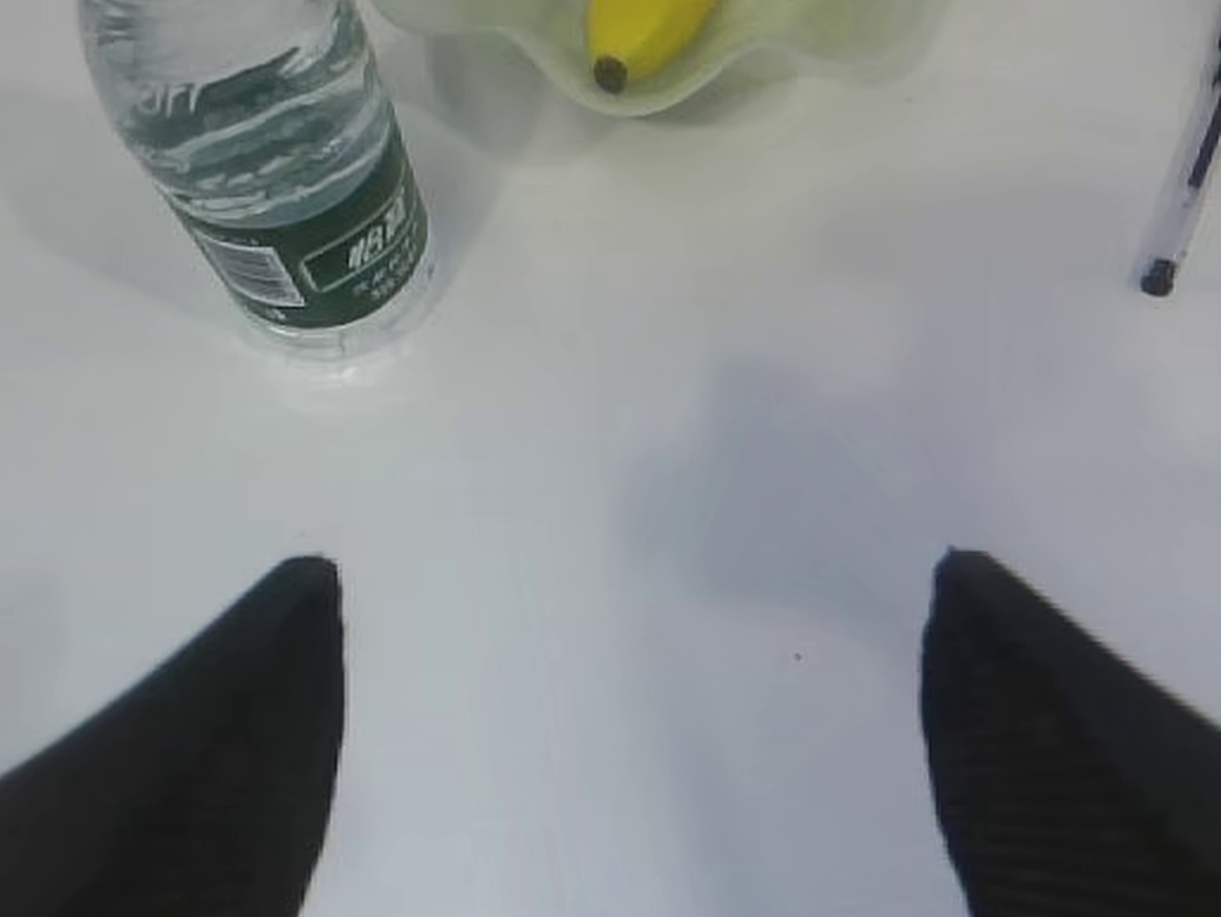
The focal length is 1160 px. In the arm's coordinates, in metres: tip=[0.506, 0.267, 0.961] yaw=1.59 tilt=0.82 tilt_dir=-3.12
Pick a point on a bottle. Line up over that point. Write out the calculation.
Bottle: at (231, 60)
Spot straight below the gripper: (620, 793)
Gap right in the picture ~ -0.079 m
Gap up in the picture ~ 0.126 m
Picture right, in the arm's axes = (cos(yaw), sin(yaw)) = (cos(1.59), sin(1.59)) = (-0.019, 1.000)
Picture up, in the arm's axes = (-sin(yaw), cos(yaw)) = (-1.000, -0.019)
Move = gap right * picture right + gap up * picture up = -0.079 * (-0.019, 1.000) + 0.126 * (-1.000, -0.019) = (-0.124, -0.081) m
Goal = tip + move = (0.506, 0.267) + (-0.124, -0.081) = (0.382, 0.186) m
Distance to move = sqrt((-0.124)**2 + (-0.081)**2) = 0.148 m
Lined up before the move (within 0.02 m)? 0.148 >= 0.02, so no
